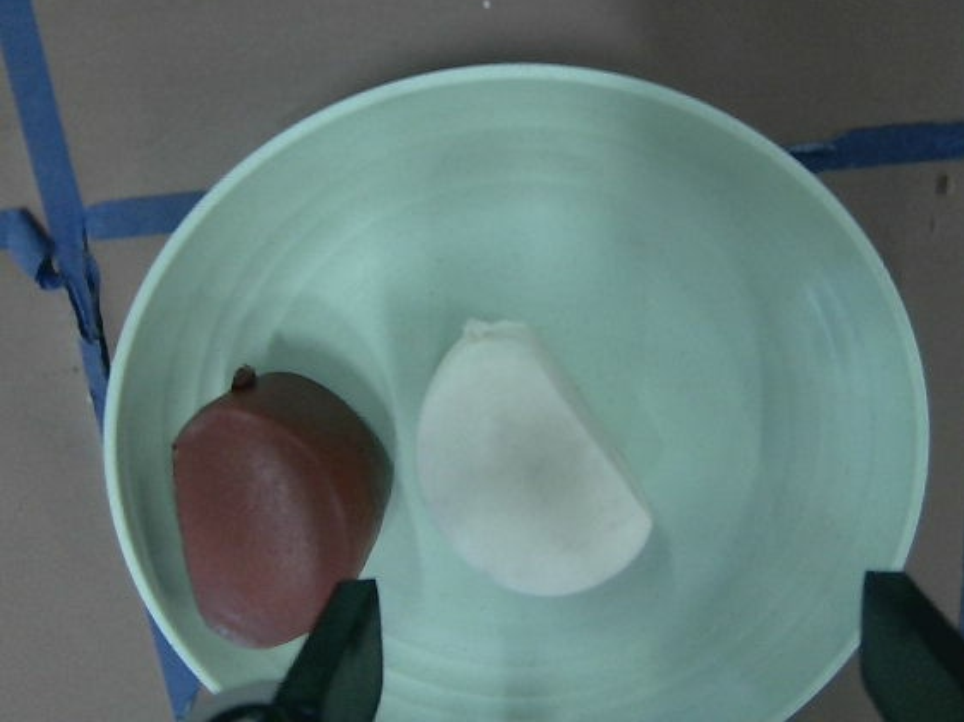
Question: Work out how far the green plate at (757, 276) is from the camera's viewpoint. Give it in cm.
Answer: Its depth is about 20.0 cm.

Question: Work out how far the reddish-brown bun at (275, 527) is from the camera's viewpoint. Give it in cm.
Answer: Its depth is about 17.9 cm.

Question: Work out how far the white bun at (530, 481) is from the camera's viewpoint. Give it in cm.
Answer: Its depth is about 18.5 cm.

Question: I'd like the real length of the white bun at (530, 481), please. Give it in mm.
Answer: About 62 mm.

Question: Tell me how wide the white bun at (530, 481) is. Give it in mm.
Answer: 43 mm or so.

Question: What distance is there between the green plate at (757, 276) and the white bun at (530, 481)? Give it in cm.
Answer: Estimated: 7.6 cm.

